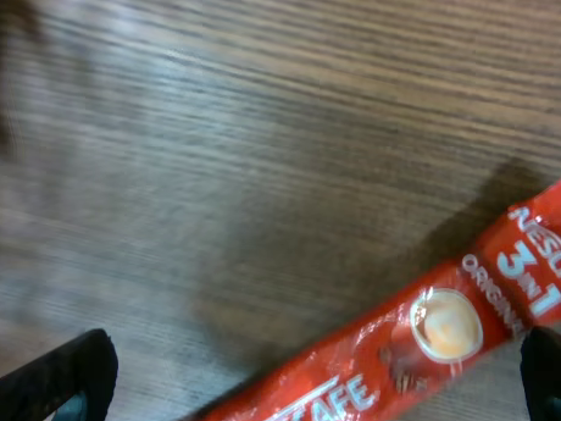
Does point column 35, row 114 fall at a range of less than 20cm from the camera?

yes

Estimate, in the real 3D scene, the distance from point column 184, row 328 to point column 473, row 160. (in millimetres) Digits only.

101

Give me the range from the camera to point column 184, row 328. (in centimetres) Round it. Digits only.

13

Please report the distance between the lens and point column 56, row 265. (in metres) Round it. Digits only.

0.14

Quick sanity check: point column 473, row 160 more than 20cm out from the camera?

no

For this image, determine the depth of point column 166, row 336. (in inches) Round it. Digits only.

5

